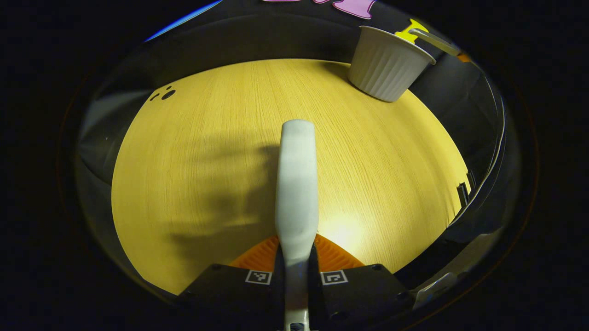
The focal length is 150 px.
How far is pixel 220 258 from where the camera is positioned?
0.144 metres

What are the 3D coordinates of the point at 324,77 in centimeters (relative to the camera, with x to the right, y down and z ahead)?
(8.1, -27.3, 31.3)

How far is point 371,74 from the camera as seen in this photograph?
248 mm

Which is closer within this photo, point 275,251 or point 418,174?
point 275,251

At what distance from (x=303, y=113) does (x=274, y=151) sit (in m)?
0.101

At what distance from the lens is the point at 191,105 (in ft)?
0.775

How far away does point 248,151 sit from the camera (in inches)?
8.13

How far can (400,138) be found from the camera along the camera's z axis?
0.835ft

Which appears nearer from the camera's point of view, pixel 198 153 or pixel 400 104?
pixel 198 153

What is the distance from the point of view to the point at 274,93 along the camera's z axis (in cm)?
26.5

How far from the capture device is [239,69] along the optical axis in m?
0.306

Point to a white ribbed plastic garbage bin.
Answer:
(389, 64)

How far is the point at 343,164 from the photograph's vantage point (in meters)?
0.214

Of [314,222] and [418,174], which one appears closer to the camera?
[314,222]

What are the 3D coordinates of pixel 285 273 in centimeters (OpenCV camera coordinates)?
(-0.7, 9.3, 8.8)

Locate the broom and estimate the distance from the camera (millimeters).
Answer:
(297,184), 115 millimeters

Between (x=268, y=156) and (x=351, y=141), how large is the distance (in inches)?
5.51

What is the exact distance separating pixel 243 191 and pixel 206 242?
9.9 centimetres

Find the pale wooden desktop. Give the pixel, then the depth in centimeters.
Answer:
[207, 151], 19.9 centimeters
